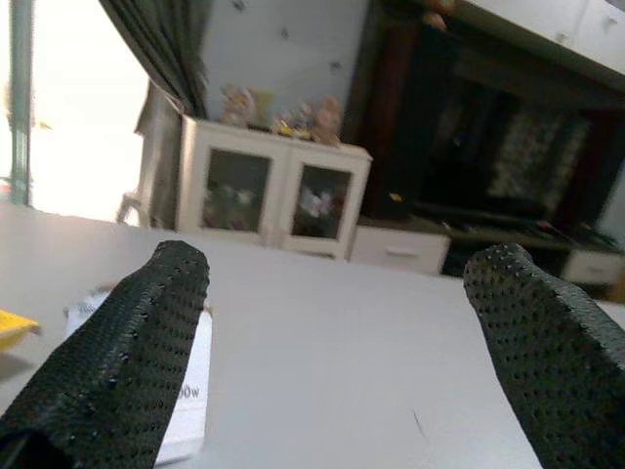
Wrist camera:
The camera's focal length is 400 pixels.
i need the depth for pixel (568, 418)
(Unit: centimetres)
6.7 cm
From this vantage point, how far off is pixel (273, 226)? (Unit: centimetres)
130.7 cm
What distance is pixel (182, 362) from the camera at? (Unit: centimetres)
8.6 cm
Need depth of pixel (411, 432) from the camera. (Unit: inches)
12.6 in
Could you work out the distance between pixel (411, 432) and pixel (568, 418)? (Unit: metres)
0.290 m
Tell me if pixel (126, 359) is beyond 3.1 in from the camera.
no
